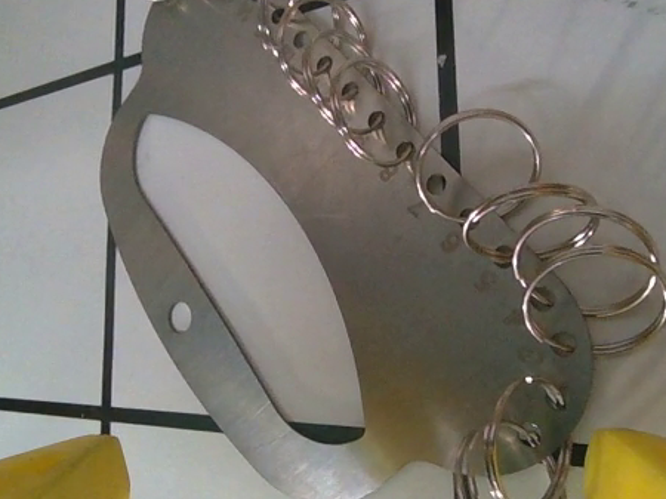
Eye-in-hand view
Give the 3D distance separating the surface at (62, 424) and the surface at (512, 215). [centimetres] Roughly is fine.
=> Approx. 14 centimetres.
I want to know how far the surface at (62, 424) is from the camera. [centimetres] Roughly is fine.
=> Approx. 17 centimetres.
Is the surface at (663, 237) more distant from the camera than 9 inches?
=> No.
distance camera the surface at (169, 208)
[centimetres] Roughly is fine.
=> Approx. 16 centimetres.
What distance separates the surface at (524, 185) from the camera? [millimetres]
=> Approx. 110 millimetres.
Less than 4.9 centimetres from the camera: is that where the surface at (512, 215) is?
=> No.
